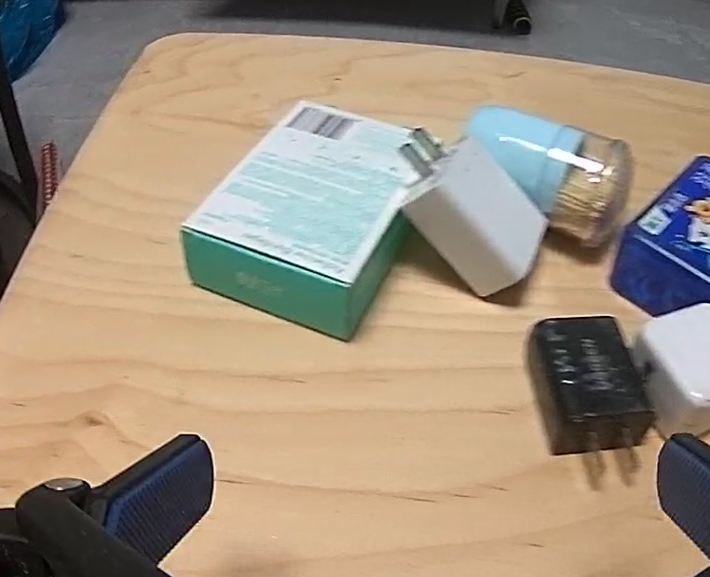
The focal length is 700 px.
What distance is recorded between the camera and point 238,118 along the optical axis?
349 millimetres

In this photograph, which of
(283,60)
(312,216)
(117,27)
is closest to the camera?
(312,216)

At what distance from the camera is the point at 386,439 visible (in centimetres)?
22.5

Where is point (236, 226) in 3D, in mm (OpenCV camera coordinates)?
(-43, -22, 248)

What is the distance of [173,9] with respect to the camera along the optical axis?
125.3cm

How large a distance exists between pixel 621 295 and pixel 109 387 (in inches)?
8.01

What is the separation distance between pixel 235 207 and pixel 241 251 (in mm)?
21

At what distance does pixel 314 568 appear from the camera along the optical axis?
0.19m

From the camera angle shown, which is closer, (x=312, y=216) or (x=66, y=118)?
(x=312, y=216)

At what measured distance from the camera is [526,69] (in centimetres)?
40.5

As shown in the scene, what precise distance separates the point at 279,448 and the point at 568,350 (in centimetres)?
10.2

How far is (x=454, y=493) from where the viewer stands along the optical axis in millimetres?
212

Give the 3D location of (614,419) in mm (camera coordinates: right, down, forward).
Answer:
(82, 42, 209)

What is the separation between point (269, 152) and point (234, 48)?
0.16 metres

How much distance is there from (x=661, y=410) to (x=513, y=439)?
0.05 metres

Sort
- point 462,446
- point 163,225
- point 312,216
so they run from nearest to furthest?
point 462,446 < point 312,216 < point 163,225

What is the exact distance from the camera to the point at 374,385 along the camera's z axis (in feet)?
0.79

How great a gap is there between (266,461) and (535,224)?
0.455 ft

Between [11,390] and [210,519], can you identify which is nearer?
[210,519]

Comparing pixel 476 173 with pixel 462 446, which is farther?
pixel 476 173

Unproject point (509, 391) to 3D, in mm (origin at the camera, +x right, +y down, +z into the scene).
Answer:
(54, 37, 240)

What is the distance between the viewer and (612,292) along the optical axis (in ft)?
0.91

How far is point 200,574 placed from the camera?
0.624 ft
